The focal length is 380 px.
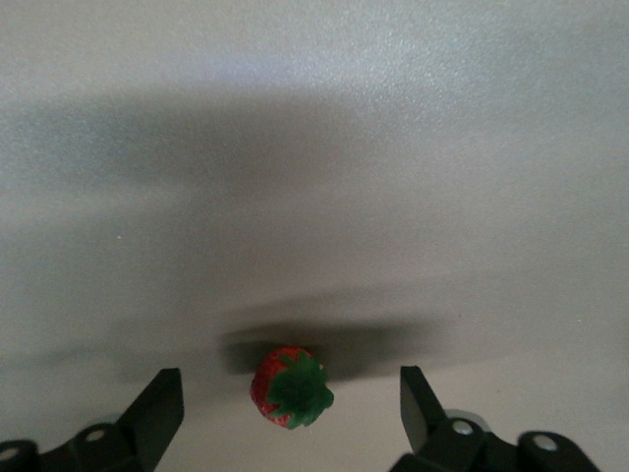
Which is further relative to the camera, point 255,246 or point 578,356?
point 578,356

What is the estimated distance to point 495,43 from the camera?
12.6 cm

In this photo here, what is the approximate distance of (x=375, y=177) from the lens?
0.459 ft

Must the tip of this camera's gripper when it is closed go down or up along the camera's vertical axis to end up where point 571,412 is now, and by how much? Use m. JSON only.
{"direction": "down", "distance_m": 0.025}

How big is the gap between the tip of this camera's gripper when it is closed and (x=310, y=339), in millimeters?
18

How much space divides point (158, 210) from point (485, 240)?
12.6 cm

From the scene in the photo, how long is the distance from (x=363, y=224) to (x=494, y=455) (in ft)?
0.273

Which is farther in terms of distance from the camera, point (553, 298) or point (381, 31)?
point (553, 298)

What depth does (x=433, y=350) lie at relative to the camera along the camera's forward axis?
167 millimetres

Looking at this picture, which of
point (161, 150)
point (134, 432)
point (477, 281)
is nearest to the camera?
point (134, 432)

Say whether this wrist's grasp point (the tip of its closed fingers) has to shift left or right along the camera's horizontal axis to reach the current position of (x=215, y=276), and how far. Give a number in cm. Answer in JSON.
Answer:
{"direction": "left", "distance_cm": 2.9}

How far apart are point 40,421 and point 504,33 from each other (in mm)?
246

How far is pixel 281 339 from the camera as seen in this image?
162mm

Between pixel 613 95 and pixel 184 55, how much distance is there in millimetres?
149

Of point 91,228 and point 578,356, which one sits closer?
point 91,228

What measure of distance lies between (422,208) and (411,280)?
30 millimetres

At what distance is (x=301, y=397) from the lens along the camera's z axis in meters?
0.148

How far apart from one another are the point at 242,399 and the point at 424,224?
11.2 cm

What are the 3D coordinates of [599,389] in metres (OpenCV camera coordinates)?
(0.133, 0.072, 0.177)

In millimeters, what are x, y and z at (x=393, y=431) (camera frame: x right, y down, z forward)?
(37, 93, 181)

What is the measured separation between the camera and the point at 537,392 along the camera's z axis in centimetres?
17.7

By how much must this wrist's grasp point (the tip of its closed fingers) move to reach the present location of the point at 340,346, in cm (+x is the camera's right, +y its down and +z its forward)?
(2.1, -1.3, 0.0)

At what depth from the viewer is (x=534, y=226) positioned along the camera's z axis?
14.9 centimetres

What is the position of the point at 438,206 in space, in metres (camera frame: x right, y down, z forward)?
(0.046, -0.012, 0.144)

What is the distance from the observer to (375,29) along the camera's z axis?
12.3cm

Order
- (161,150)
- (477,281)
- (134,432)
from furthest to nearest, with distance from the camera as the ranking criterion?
1. (477,281)
2. (161,150)
3. (134,432)

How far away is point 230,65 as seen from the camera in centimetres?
12.6
